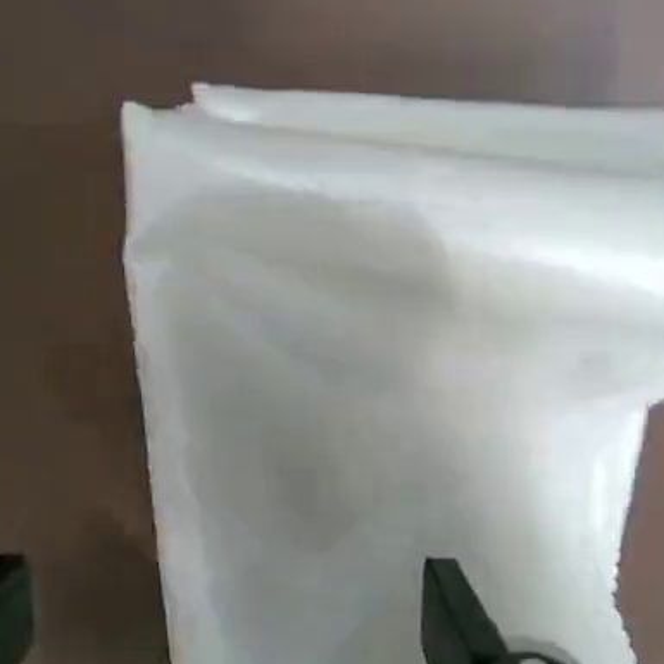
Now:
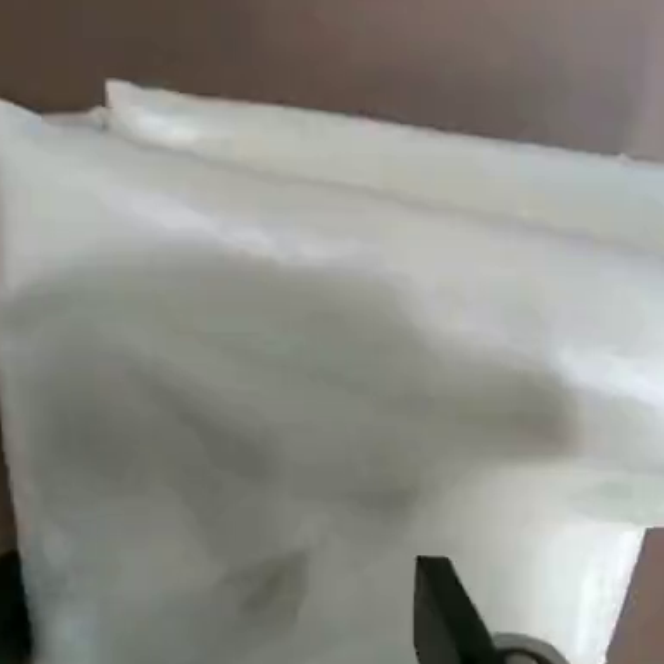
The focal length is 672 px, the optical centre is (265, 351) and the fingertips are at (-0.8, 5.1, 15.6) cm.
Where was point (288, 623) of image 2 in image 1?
[353, 520]
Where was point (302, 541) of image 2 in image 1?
[361, 440]
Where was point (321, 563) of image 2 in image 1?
[377, 461]
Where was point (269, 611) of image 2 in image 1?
[338, 505]
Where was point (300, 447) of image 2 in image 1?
[359, 350]
